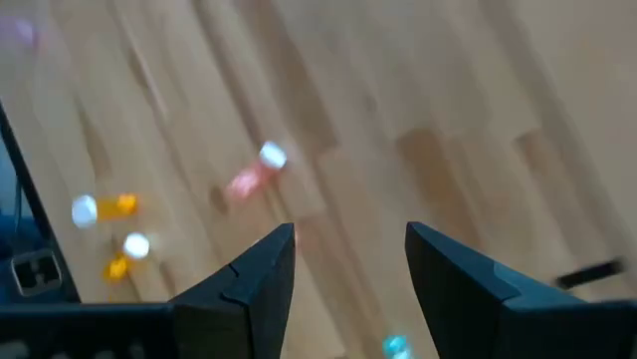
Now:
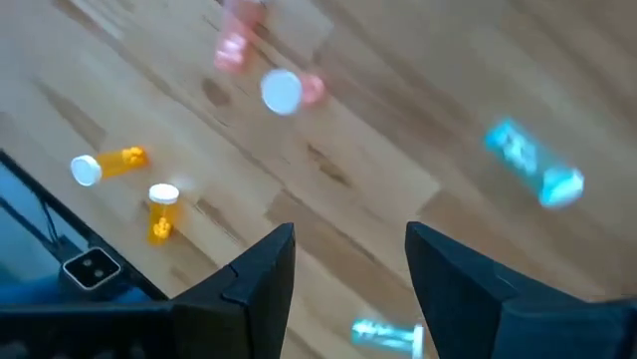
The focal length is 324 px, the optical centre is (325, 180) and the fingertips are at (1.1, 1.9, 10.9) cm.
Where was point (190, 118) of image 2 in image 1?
[188, 204]
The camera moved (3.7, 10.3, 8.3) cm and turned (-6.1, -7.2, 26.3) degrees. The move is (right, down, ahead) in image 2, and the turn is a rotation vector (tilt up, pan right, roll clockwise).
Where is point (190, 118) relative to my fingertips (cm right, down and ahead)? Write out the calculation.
Same point in image 1: (188, 204)
Lens distortion: small
Without the rotation = (188, 204) rotated by (6.1, 7.2, -26.3) degrees = (249, 217)
Parallax in y = 217 − 118 = 99 px
Pixels from centre = 217 − 180 = 37 px
Depth = (focal length × move down − pixels from centre × move ahead) / parallax = (324 × 10.3 − 37 × 8.3) / 99 = (3337.2 − 307.1) / 99 = 3030.1 / 99 = 30.6 cm
Right of the camera = (x − centre x) × depth / focal length = (190 − 325) × 30.6 / 324 = -12.8 cm
Down from the camera = (y − centre y) × depth / focal length = (118 − 180) × 30.6 / 324 = -5.9 cm
Offset = (right, down, depth) − fingertips = (-12.8, -5.9, 30.6) − (1.1, 1.9, 10.9) = (-13.9, -7.8, 19.7) cm
Between the fingers? no
